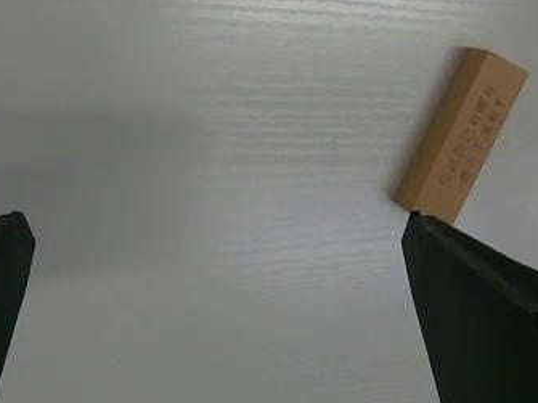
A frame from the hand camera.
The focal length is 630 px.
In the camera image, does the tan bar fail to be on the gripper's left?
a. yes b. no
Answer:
a
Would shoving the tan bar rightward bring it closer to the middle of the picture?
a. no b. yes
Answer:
a
